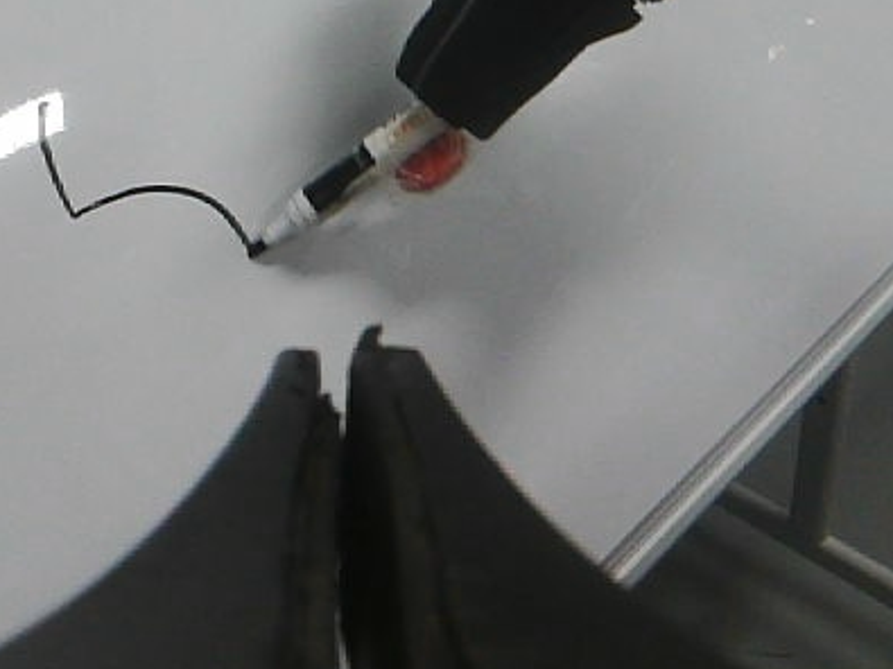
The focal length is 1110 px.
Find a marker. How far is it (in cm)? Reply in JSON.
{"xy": [414, 125], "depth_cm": 38.3}
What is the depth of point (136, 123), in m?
0.39
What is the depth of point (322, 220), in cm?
39.3
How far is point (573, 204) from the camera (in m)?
0.48
